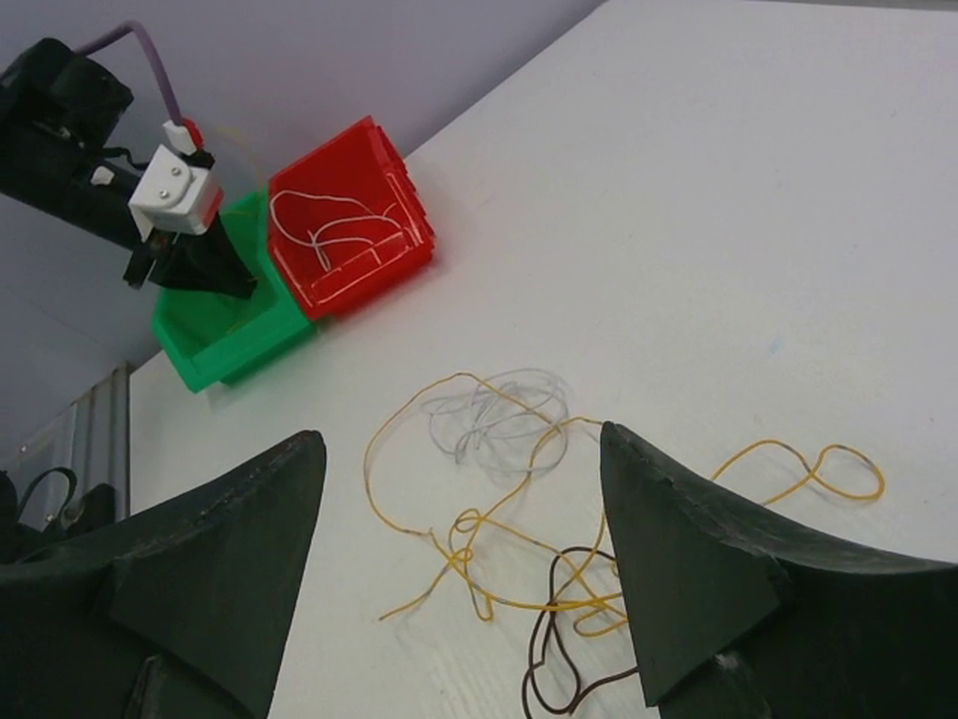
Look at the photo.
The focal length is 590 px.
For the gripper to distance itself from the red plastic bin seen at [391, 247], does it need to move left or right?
Right.
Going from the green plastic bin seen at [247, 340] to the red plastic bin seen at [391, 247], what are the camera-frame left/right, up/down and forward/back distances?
4.8 inches right; 2.9 inches up; 0.6 inches back.
